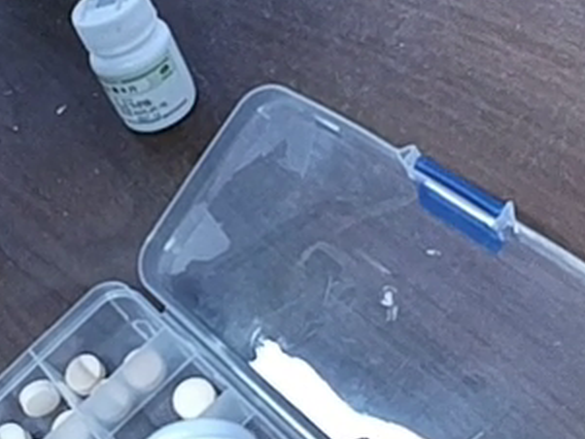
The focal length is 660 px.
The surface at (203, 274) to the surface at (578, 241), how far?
4.2 in

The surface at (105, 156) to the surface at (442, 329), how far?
5.3 in

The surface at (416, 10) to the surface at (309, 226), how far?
4.2 in

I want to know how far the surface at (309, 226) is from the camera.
7.6 in

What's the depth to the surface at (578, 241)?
6.8 in

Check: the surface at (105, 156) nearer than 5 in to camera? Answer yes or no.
no

